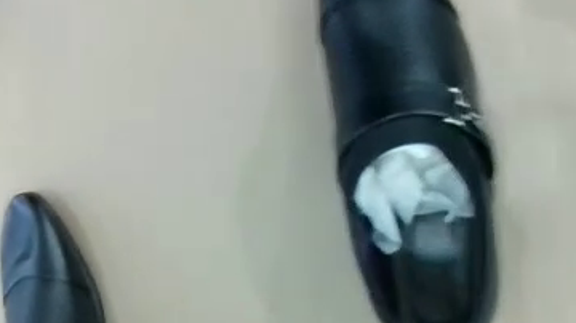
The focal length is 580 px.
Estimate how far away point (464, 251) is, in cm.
28.0
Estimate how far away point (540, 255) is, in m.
0.36
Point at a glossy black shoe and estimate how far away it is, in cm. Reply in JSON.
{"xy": [402, 74], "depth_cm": 29.0}
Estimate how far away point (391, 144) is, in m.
0.27
